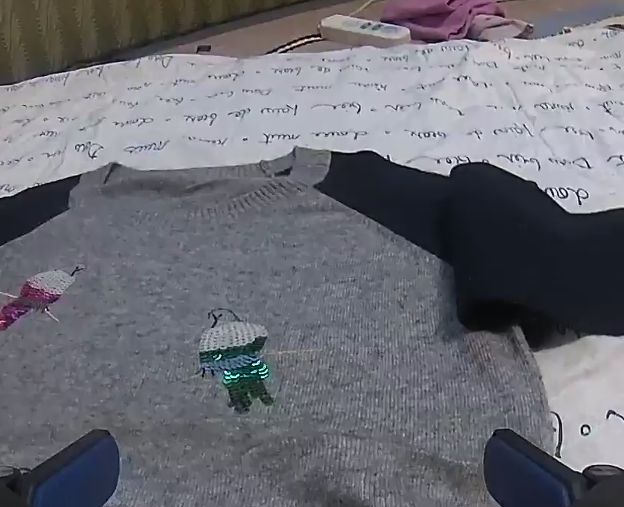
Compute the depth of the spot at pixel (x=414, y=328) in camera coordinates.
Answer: 27.5 cm.
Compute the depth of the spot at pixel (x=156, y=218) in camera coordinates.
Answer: 39.0 cm.
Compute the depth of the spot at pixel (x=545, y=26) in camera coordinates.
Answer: 112.2 cm.
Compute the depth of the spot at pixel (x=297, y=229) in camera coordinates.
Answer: 36.3 cm.
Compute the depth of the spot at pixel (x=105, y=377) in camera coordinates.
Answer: 26.2 cm.
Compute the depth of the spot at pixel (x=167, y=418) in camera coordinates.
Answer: 23.8 cm.
